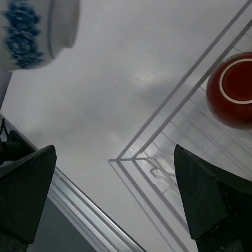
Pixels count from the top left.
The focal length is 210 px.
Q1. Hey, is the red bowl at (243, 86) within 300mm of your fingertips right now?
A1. yes

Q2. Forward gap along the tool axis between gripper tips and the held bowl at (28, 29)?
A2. About 7.9cm.

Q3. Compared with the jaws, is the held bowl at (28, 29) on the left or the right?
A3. The answer is left.

